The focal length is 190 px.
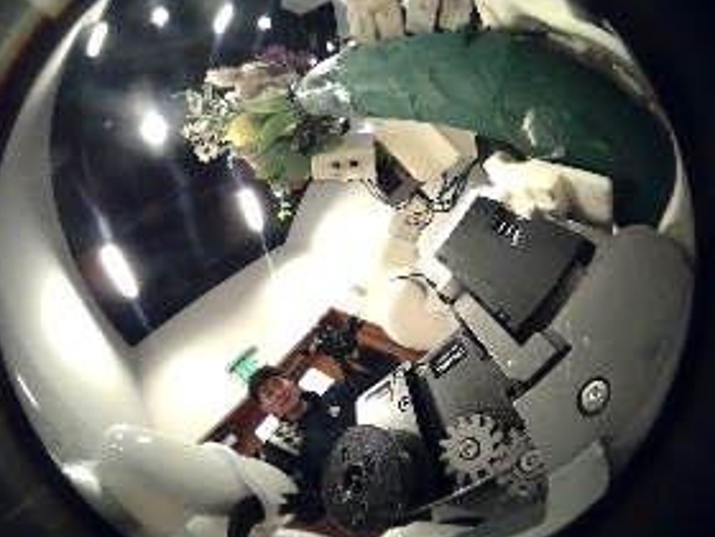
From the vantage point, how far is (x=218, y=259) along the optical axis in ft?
8.047

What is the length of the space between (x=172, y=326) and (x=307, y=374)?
1921mm

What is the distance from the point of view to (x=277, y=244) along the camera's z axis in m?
3.323

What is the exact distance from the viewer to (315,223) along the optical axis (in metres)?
3.056

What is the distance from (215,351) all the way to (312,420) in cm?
150.0

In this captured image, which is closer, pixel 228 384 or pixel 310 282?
pixel 228 384

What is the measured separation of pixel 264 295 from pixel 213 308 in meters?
0.725

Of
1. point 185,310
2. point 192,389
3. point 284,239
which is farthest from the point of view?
point 284,239

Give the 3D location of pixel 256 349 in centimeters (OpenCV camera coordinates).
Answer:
(-90.2, 75.0, 155.9)

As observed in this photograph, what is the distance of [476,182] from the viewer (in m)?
1.984

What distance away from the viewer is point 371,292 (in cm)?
216.9

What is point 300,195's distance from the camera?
338.4 centimetres

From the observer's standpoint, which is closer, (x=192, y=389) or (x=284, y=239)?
(x=192, y=389)

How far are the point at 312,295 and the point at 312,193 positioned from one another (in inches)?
79.58

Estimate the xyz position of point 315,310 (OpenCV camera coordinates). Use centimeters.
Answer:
(-44.4, 45.5, 202.1)

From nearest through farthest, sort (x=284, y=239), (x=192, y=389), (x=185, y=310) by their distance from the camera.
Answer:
(x=192, y=389)
(x=185, y=310)
(x=284, y=239)

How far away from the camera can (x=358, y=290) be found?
7.304ft

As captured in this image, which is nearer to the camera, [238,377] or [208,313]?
[238,377]

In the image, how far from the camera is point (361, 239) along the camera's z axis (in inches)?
101.36

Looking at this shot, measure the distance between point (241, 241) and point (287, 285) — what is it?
116.9cm

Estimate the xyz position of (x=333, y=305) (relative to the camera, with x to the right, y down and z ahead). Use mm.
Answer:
(-256, 401, 2059)

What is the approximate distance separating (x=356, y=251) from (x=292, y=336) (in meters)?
1.338

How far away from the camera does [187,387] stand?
1.161 metres
